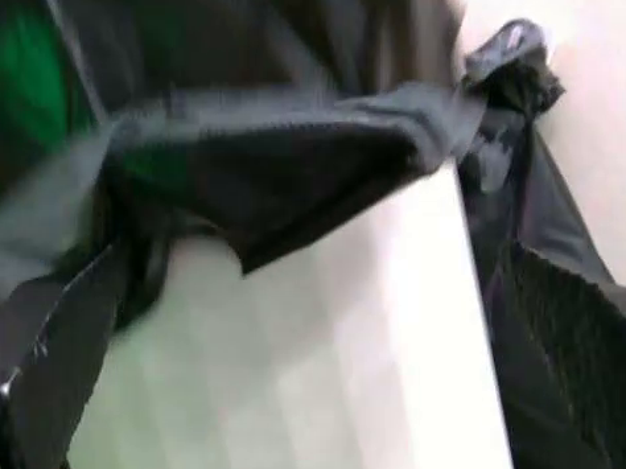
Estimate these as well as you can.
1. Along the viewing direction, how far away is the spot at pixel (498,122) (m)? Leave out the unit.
0.375
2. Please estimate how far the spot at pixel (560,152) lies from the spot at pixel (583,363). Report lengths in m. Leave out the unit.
0.342
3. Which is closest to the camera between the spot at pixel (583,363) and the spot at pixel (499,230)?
spot at pixel (583,363)
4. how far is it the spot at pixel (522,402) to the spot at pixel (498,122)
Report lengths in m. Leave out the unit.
0.169
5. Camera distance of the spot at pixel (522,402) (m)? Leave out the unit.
0.319
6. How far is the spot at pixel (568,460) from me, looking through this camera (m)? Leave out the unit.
0.300
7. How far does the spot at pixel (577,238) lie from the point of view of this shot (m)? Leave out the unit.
0.330
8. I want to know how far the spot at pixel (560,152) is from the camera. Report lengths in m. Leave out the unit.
0.391
